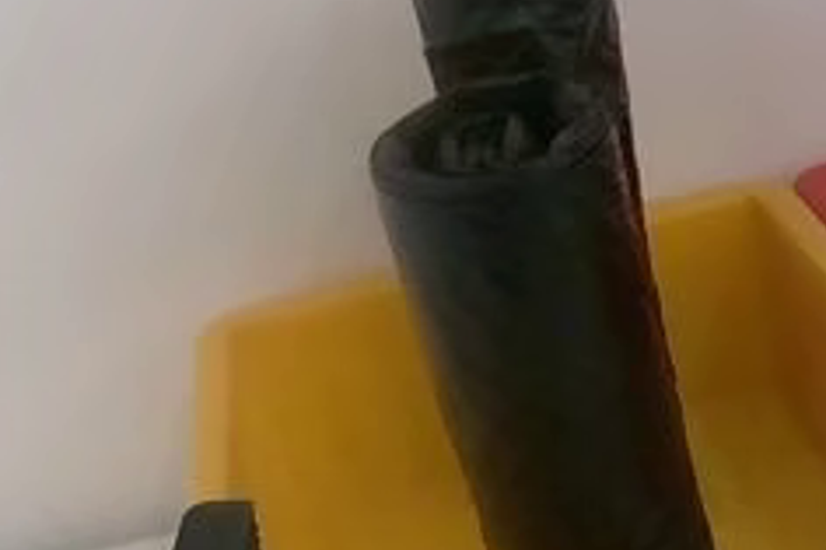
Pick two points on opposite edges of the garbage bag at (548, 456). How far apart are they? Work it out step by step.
True span ≈ 4.1 cm
Opposite edges: (468, 478), (681, 422)
Span in pixels = √((681 − 468)² + (478 − 422)²) = 220 px
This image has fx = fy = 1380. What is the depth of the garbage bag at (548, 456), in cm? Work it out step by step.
Distance from the camera = focal length × true span ÷ span in pixels = 1380 × 4.1 ÷ 220 = 25.7 cm
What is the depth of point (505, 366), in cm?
23.4
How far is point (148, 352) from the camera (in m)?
0.43
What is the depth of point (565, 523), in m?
0.25
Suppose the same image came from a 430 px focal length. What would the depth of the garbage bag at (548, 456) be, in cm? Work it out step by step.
Distance from the camera = focal length × true span ÷ span in pixels = 430 × 4.1 ÷ 220 = 8.0 cm
